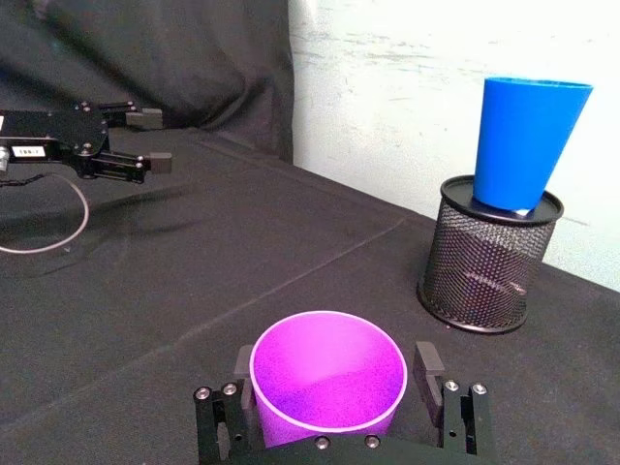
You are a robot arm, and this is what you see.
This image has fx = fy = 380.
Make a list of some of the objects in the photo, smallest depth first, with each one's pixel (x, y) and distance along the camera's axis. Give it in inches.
1. blue cup: [526, 125]; 9.1 in
2. black mesh pen holder: [483, 260]; 10.5 in

